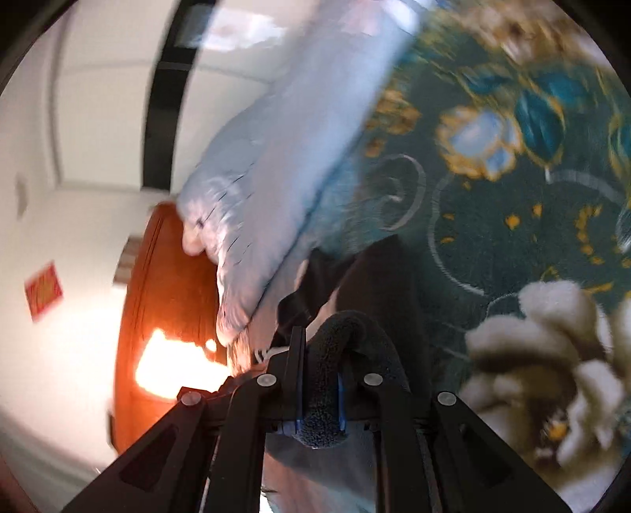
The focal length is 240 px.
Operator: Estimate the distance between the camera and the orange wooden headboard at pixel (158, 295). I need it in cm. Just the number.
Robot: 109.1
Operator: What's the z-distance of the blanket at pixel (513, 197) from the camera in cm? Just the number.
Robot: 10.5
Operator: Any idea how far the blanket at pixel (513, 197) is from point (232, 257) in cm? Just the number.
Robot: 76.9
Operator: If you stretched a string from the orange wooden headboard at pixel (158, 295) straight to point (497, 216), how long would it be in cm? Just the number.
Robot: 136.6
Operator: In this picture, how far from the camera is point (340, 235) in cm? Just the number.
Robot: 30.2
